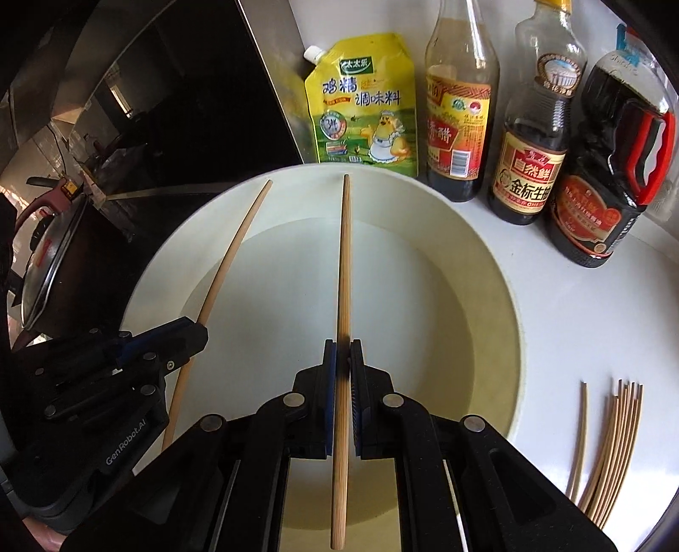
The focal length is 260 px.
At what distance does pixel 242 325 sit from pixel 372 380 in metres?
0.149

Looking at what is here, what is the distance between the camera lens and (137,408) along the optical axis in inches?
2.58

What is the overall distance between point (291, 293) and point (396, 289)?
83 mm

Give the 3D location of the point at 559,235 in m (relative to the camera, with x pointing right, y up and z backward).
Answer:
(0.221, 0.055, -0.190)

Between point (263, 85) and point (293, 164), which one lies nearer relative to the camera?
point (263, 85)

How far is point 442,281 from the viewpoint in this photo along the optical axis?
0.614 feet

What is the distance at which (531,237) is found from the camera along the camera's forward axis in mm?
215

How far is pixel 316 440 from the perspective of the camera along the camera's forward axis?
0.064 meters

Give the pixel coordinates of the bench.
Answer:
[593, 306]

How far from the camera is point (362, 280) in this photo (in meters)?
0.203

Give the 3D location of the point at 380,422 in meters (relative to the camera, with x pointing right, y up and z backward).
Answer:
(0.012, -0.040, -0.070)

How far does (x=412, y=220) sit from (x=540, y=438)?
0.672ft

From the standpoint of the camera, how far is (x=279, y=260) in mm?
228

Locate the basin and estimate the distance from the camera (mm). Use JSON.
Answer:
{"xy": [509, 306], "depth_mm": 115}

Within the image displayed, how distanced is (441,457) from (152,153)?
545 mm

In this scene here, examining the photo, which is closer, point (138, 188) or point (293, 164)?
point (293, 164)

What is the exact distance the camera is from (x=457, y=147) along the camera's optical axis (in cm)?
19.0

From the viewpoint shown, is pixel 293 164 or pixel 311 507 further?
pixel 293 164

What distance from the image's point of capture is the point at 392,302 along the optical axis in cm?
18.9
